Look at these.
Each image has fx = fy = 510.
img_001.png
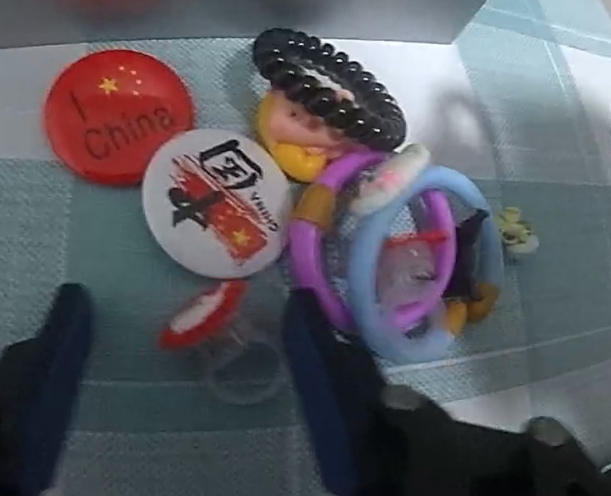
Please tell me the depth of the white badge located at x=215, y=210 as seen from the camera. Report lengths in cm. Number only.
12.8

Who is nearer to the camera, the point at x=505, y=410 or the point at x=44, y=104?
point at x=44, y=104

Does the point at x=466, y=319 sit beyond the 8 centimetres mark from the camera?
yep

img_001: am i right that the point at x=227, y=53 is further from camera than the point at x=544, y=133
nope

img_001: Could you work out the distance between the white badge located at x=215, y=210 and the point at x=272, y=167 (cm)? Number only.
2.3

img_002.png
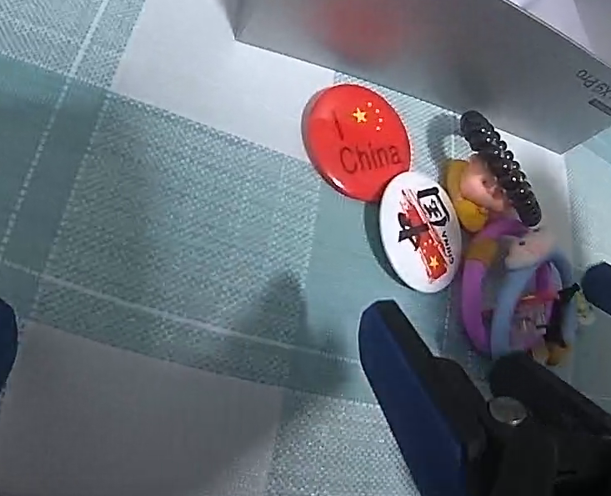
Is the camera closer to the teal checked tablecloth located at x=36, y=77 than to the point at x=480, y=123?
yep

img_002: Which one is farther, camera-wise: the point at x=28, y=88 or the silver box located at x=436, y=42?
silver box located at x=436, y=42

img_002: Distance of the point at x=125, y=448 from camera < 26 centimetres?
yep

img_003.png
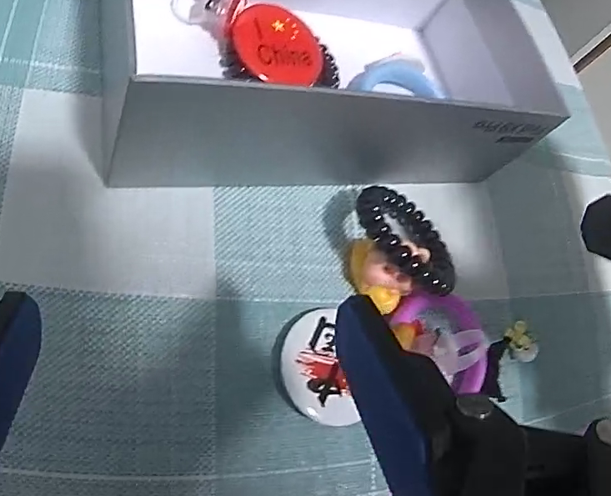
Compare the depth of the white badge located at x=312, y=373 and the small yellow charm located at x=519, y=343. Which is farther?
small yellow charm

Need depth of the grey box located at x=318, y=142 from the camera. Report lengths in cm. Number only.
16.5

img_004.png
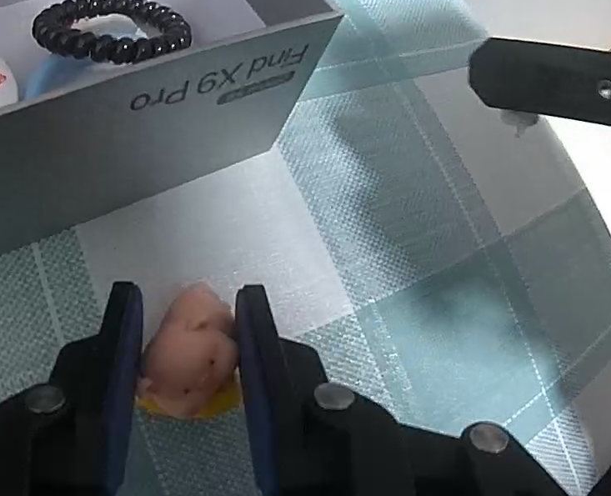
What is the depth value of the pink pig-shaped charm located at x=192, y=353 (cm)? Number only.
10.5

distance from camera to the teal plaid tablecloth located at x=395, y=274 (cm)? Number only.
16.7

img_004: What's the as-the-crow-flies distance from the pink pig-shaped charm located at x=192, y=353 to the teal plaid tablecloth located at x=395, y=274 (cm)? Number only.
8.2

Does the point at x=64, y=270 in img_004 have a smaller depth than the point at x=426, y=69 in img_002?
yep

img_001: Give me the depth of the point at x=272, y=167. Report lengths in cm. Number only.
14.1

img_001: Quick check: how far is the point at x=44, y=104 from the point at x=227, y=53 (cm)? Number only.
6.1

